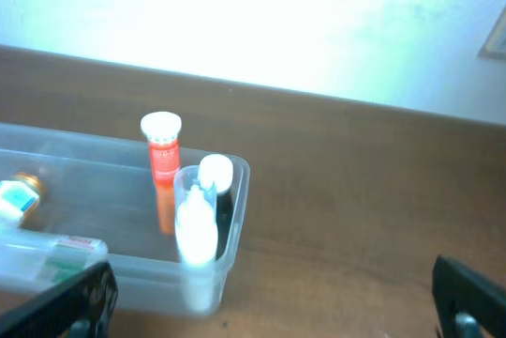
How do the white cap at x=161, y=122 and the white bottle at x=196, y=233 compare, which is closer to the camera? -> the white bottle
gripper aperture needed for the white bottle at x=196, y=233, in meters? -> 0.028 m
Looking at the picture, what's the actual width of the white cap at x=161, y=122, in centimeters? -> 3.3 cm
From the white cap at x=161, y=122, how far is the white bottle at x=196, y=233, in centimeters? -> 10.7 cm
